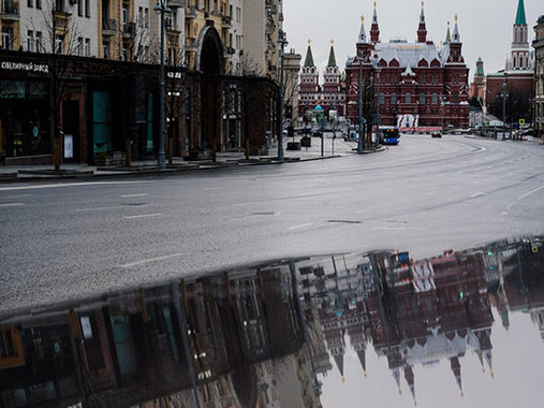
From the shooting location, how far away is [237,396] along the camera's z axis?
736 cm

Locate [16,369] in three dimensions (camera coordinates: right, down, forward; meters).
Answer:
(-2.17, 1.41, 8.25)

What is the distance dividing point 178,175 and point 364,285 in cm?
3206

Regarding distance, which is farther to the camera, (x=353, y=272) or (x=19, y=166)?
(x=19, y=166)

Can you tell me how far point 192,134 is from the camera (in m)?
71.2

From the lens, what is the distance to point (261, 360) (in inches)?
335

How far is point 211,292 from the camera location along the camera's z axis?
1196cm

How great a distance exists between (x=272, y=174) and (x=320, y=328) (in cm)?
3489

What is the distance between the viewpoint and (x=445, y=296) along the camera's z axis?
11764 millimetres

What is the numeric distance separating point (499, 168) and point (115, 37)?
78.9 ft

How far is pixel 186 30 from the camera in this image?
2853 inches

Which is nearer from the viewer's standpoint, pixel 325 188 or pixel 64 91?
pixel 325 188

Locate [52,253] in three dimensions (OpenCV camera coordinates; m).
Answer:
(-3.52, 0.80, 15.50)

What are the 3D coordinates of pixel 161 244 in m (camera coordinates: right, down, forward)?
(-1.93, 0.70, 16.92)

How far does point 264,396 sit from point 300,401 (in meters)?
0.32

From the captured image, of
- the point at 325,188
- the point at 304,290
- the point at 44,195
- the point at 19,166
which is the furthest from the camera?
the point at 19,166

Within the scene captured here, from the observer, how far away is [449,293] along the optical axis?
12012 millimetres

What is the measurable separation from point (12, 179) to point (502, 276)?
27.6m

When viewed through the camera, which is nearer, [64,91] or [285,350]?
[285,350]

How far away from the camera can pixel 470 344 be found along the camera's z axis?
926 cm

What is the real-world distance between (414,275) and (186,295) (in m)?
3.56

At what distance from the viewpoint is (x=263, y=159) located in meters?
63.0

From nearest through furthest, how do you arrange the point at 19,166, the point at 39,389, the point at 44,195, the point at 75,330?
1. the point at 39,389
2. the point at 75,330
3. the point at 44,195
4. the point at 19,166
